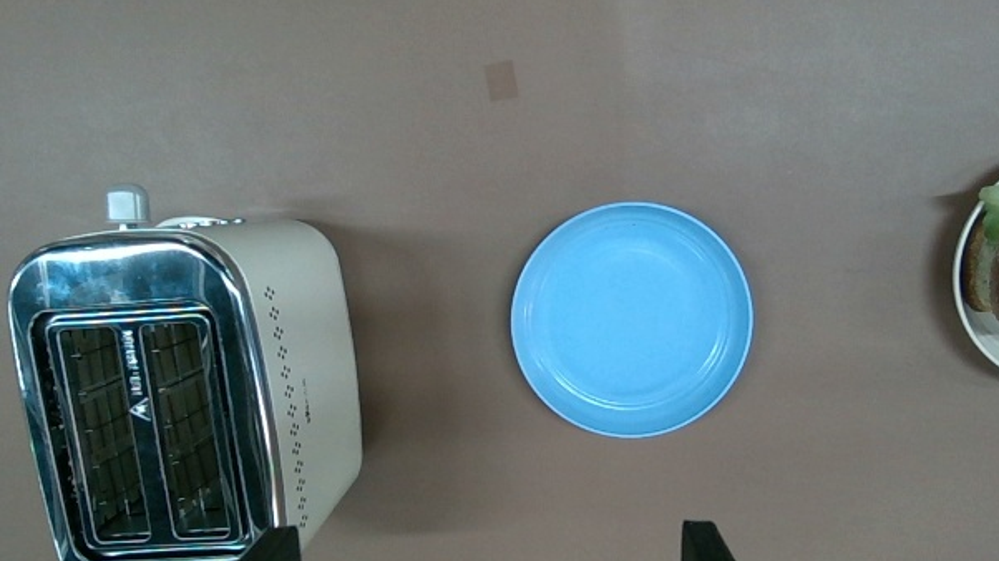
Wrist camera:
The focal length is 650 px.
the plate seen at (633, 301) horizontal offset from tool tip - Right by 9.1 cm
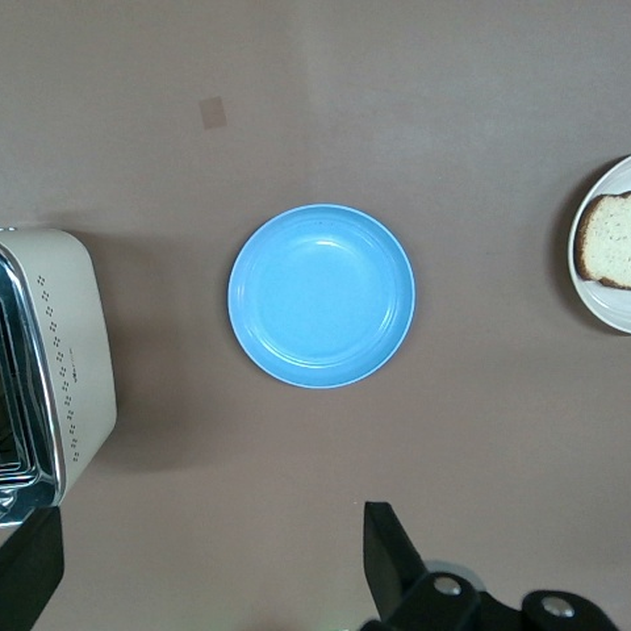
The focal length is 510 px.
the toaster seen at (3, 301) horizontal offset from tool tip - Left by 17.9 cm
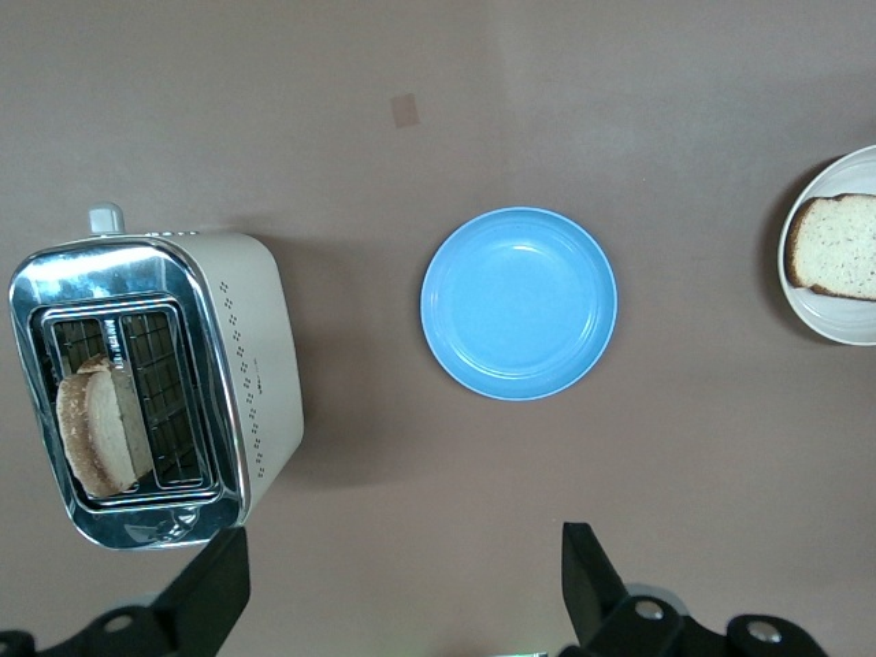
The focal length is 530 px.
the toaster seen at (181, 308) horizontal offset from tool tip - Left by 18.0 cm
